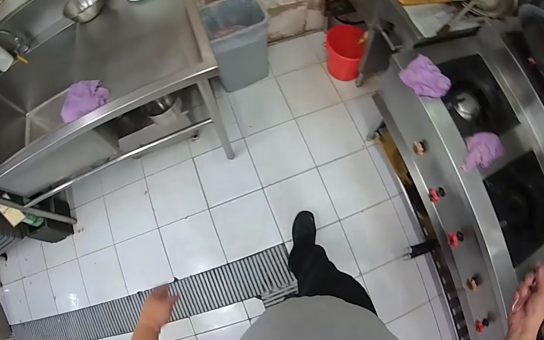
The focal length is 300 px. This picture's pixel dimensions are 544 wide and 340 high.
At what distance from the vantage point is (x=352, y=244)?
1516 mm

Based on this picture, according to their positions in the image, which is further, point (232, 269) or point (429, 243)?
point (232, 269)

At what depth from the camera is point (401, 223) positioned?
1.516m

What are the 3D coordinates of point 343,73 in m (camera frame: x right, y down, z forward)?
(0.436, -0.591, 1.757)

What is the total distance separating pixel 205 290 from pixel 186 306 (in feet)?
0.499

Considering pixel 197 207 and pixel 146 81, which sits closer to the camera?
pixel 146 81

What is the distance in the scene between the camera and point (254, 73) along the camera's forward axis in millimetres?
1700

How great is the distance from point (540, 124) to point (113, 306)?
2.333 metres

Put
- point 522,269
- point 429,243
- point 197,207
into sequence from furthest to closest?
1. point 197,207
2. point 429,243
3. point 522,269

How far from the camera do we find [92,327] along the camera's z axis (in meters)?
1.534

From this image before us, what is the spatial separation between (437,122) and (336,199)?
0.840 m

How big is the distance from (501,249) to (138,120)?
61.02 inches

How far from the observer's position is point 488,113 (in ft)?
2.653

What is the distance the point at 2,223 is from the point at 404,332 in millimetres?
2367

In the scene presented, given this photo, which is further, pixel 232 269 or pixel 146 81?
pixel 232 269

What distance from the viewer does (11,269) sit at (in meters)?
1.569

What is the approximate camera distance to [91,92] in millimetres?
808

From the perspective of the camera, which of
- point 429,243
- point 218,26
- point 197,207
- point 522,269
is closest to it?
point 522,269

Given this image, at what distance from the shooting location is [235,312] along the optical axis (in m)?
1.441

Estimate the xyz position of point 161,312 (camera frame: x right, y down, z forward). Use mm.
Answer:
(-241, 308, 575)

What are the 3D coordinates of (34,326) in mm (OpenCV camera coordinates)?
(-1741, 1119, 1464)

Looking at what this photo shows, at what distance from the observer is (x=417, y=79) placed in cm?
82.0

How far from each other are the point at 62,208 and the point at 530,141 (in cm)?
249.2
